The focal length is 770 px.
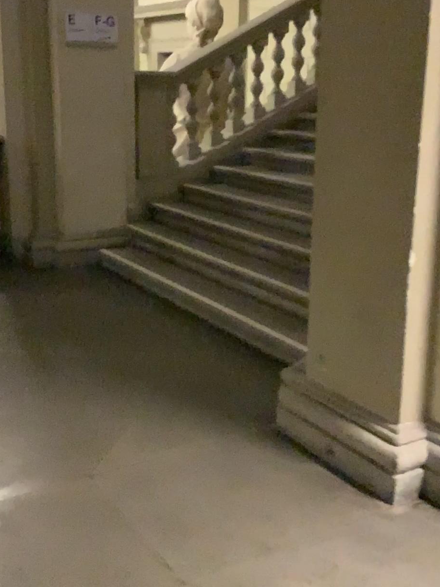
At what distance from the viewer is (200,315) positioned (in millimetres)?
4656

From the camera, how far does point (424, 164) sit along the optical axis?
2.61 m

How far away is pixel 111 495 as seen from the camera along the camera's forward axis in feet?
9.15

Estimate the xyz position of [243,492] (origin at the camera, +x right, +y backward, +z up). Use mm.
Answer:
(88, -2839, -721)

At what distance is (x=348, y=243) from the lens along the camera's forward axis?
295cm

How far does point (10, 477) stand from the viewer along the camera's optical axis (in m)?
2.90

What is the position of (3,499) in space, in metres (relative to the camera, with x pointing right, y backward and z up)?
(-0.77, -2.75, -0.73)

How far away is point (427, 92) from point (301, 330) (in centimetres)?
193

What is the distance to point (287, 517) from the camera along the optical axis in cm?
269

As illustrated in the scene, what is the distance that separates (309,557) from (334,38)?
180 cm

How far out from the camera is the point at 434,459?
2.76 metres

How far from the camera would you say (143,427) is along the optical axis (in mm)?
3340

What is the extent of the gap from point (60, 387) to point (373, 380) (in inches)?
61.9

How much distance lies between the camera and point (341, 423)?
2.99 metres

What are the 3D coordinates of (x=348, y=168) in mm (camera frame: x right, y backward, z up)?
(484, -2884, 471)
